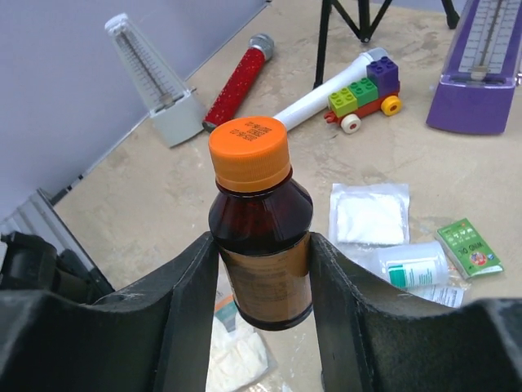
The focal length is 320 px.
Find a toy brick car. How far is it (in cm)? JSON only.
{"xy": [363, 96], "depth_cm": 44.8}
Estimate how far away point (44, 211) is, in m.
0.592
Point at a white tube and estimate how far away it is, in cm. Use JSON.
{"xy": [314, 98], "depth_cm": 49.1}
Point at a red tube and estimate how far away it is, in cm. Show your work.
Location: (238, 80)
Edges: (229, 78), (249, 90)
Size in the image = sqrt((249 - 229)**2 + (90 - 78)**2) = 23 px
Actual size ~ 4.0 cm
Depth = focal length * actual size / size in the image = 320 * 4.0 / 23 = 55.7 cm
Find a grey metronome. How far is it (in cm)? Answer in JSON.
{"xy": [155, 77], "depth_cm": 50.3}
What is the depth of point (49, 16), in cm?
51.7
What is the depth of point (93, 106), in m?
0.626
